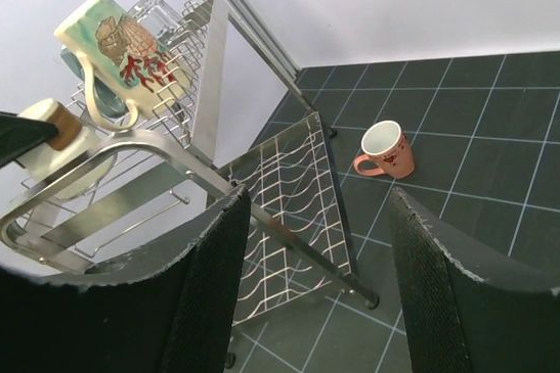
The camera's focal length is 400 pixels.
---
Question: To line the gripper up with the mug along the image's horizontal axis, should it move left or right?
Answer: left

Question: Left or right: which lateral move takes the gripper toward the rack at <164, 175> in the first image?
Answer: left

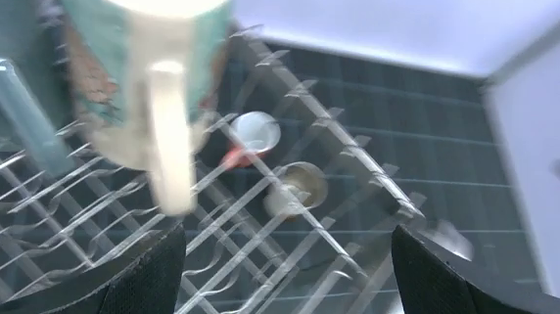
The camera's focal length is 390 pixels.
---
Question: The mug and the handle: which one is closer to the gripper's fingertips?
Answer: the mug

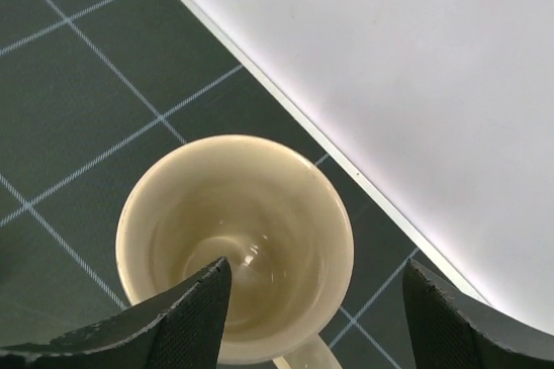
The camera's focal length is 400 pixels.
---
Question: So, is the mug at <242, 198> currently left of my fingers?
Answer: yes

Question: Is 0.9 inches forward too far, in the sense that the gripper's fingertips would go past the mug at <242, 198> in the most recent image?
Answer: no

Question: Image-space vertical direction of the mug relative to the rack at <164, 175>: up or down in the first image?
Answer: up

